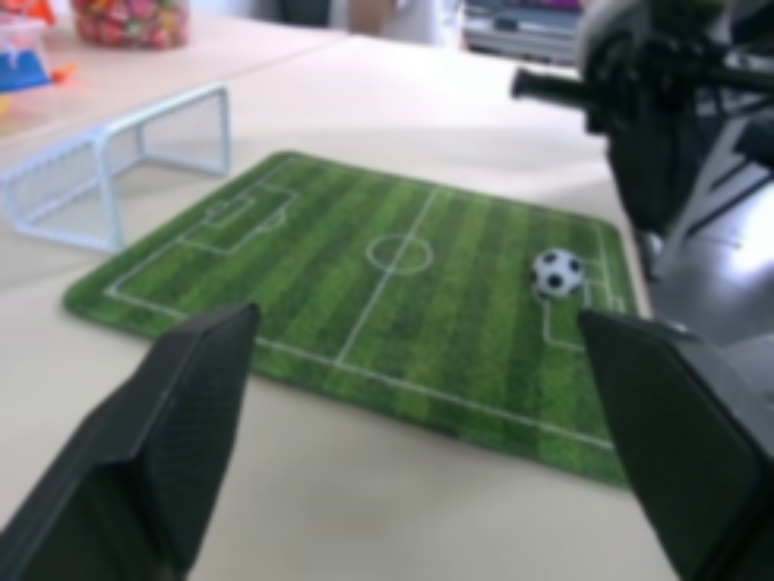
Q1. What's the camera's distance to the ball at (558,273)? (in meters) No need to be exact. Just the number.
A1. 0.22

